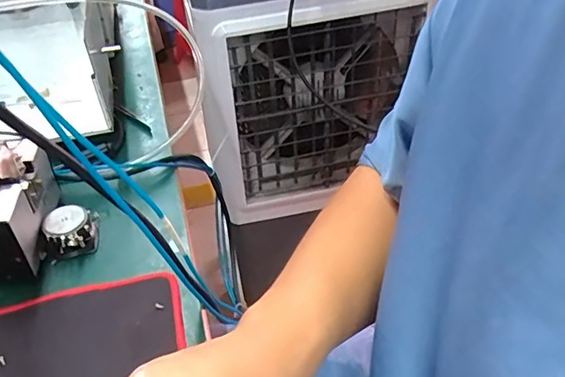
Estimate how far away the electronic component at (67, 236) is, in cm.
50.0
